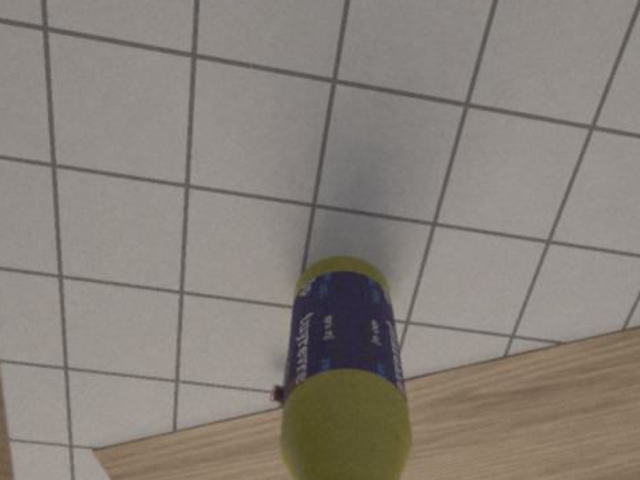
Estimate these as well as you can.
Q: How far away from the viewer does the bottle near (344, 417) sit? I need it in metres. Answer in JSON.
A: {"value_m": 0.216}
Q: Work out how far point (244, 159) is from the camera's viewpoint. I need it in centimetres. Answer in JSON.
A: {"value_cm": 29.1}
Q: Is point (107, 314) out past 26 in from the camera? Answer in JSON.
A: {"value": false}
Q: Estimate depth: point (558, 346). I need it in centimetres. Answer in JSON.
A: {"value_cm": 33.6}
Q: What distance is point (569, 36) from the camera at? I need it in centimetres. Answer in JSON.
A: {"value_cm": 26.3}
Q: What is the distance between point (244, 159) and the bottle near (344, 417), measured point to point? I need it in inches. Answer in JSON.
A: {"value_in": 5.2}
